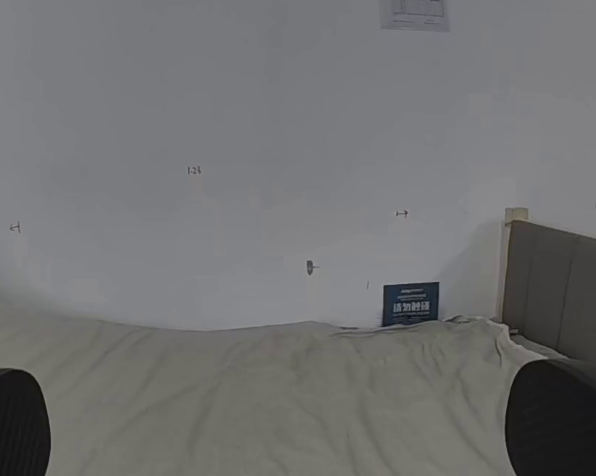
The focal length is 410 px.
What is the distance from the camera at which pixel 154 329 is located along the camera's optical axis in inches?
45.81

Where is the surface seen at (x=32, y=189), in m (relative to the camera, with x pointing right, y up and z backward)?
(-0.874, 0.129, -1.169)

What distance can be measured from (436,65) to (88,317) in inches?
53.91

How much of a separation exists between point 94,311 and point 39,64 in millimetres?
839

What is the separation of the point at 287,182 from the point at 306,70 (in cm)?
33.6

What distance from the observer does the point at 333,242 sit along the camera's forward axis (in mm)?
1218

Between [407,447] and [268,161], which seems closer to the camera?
[407,447]

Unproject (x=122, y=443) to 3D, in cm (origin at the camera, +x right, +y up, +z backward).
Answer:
(-29.1, -36.2, -61.7)

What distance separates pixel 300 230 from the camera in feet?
3.966

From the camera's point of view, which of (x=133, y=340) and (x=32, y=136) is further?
(x=32, y=136)

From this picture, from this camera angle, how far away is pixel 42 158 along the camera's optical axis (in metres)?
1.153

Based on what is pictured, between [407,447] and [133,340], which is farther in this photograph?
[133,340]

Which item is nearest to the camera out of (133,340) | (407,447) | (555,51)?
(407,447)

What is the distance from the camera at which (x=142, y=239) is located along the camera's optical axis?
3.944 feet

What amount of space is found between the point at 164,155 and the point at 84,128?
11.32 inches

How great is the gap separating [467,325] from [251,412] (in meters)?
0.688

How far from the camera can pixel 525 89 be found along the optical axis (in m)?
1.153

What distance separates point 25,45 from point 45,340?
96.3cm

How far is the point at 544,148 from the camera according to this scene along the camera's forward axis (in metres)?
1.187

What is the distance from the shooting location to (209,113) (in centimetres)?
114.4

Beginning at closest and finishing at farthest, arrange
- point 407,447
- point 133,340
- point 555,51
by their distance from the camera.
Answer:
point 407,447
point 133,340
point 555,51

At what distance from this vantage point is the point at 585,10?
1104mm

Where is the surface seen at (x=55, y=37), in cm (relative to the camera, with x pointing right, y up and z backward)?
(-80.5, 63.1, -108.3)
